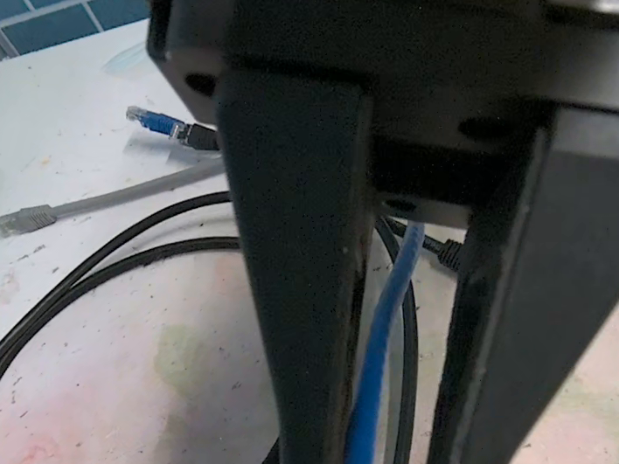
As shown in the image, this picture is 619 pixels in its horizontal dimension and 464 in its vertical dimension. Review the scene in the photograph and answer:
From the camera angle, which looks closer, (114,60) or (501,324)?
(501,324)

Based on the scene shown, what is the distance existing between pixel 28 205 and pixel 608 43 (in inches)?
18.26

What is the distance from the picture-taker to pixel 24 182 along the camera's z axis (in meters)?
0.496

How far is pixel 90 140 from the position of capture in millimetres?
501

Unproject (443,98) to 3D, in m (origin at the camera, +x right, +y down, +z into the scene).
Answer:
(0.018, -0.016, 0.082)

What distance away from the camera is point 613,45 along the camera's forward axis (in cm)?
7.8

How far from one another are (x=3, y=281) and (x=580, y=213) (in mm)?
418

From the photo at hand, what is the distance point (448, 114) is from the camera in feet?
0.282

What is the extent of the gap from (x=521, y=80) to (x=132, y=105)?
46.1 centimetres

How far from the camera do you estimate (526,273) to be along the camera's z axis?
0.079 metres

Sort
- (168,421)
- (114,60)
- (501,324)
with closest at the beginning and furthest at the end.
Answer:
(501,324) < (168,421) < (114,60)

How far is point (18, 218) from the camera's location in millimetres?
440

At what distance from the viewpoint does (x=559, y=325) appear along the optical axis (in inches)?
3.09

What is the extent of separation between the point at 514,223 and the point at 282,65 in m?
0.037

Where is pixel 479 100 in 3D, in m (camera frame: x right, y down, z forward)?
(0.023, -0.015, 0.081)

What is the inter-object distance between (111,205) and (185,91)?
13.91 inches

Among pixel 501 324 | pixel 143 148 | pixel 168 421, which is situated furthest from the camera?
pixel 143 148

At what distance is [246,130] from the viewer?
8.3 cm

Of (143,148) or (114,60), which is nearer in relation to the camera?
(143,148)

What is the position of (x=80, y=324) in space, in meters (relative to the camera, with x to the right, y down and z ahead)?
(-0.136, 0.055, 0.358)

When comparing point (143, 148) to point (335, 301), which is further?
point (143, 148)

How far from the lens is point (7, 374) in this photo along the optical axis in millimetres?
352
